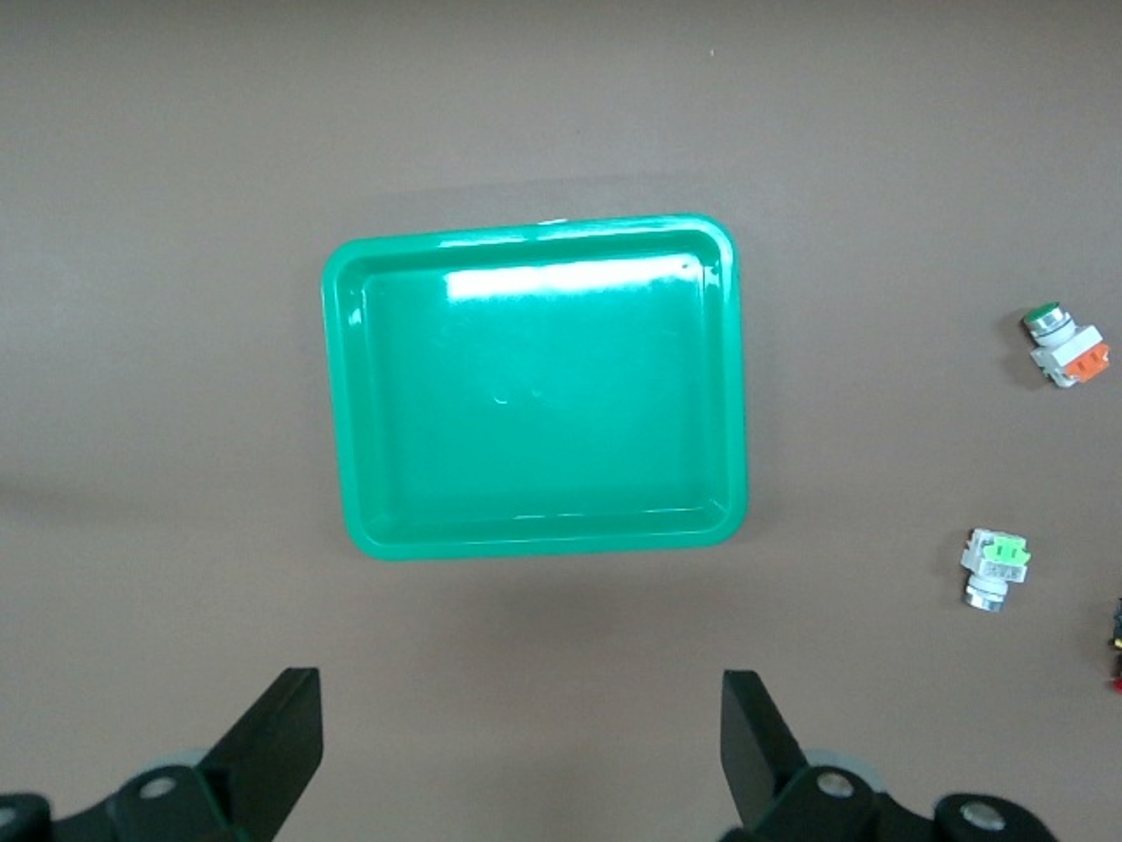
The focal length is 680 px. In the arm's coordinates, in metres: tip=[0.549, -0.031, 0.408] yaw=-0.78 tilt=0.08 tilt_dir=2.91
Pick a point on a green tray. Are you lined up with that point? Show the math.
Green tray: at (539, 381)
Where the gripper would land: (589, 437)
Error right in the picture ≈ -0.042 m
Error up in the picture ≈ 0.048 m
Picture right, in the arm's axes = (cos(yaw), sin(yaw)) = (cos(-0.78), sin(-0.78)) = (0.711, -0.703)
Picture up, in the arm's axes = (-sin(yaw), cos(yaw)) = (0.703, 0.711)
Move = error right × picture right + error up × picture up = -0.042 × (0.711, -0.703) + 0.048 × (0.703, 0.711) = (0.004, 0.064) m
New position = tip + move = (0.549, -0.031) + (0.004, 0.064) = (0.553, 0.033) m
Length of the move = √(0.004² + 0.064²) = 0.064 m
Lined up (within 0.02 m)? 0.064 ≥ 0.02, so no
